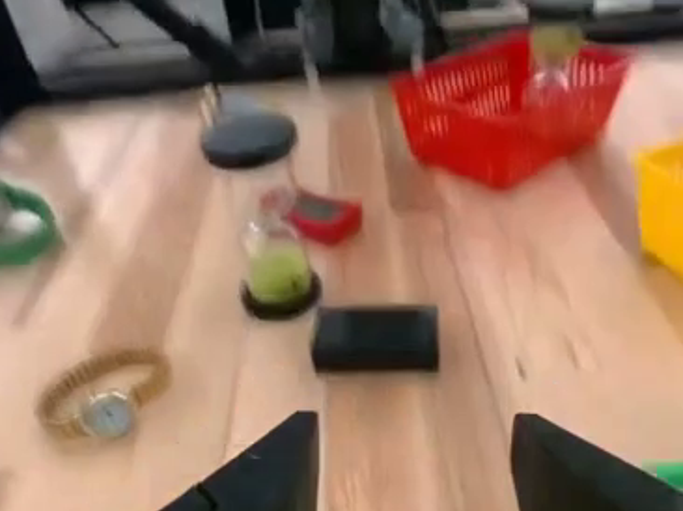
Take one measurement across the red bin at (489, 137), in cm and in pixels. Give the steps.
True size ≈ 15.9 cm
Edges: (411, 145), (626, 69)
Apparent size = √((626 − 411)² + (145 − 69)²) = 228 px
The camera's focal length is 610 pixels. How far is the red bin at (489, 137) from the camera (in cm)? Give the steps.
Depth = focal length × true size / apparent size = 610 × 15.9 / 228 = 42.5 cm
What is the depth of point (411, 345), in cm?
29.0
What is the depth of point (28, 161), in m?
0.529
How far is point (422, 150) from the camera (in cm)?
45.2
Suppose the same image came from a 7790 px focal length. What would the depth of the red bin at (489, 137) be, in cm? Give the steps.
Depth = focal length × true size / apparent size = 7790 × 15.9 / 228 = 543.2 cm
